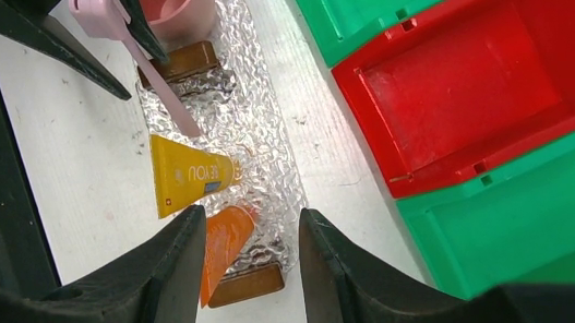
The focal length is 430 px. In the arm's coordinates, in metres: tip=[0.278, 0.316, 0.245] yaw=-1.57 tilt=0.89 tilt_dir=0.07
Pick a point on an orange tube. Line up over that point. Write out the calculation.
Orange tube: pixel (230, 228)
Going straight down, the gripper lands at: (276, 189)
Gap right in the picture ≈ -0.025 m
Gap up in the picture ≈ -0.020 m
Picture right, in the arm's axes = (cos(yaw), sin(yaw)) = (cos(-1.57), sin(-1.57)) = (0.001, -1.000)
Picture up, in the arm's axes = (-sin(yaw), cos(yaw)) = (1.000, 0.001)
Move = gap right * picture right + gap up * picture up = -0.025 * (0.001, -1.000) + (-0.020) * (1.000, 0.001) = (-0.020, 0.025) m
New position = tip + move = (0.278, 0.316) + (-0.020, 0.025) = (0.258, 0.341) m
Distance to move = sqrt((-0.020)^2 + 0.025^2) = 0.032 m
Lined up already (within 0.02 m)? 0.032 >= 0.02, so no
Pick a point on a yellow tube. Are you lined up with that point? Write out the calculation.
Yellow tube: pixel (189, 174)
Going straight down, the gripper lands at: (276, 189)
Gap right in the picture ≈ -0.049 m
Gap up in the picture ≈ 0.015 m
Picture right, in the arm's axes = (cos(yaw), sin(yaw)) = (cos(-1.57), sin(-1.57)) = (0.001, -1.000)
Picture up, in the arm's axes = (-sin(yaw), cos(yaw)) = (1.000, 0.001)
Move = gap right * picture right + gap up * picture up = -0.049 * (0.001, -1.000) + 0.015 * (1.000, 0.001) = (0.015, 0.049) m
New position = tip + move = (0.278, 0.316) + (0.015, 0.049) = (0.293, 0.365) m
Distance to move = sqrt(0.015^2 + 0.049^2) = 0.051 m
Lined up (within 0.02 m)? 0.051 >= 0.02, so no
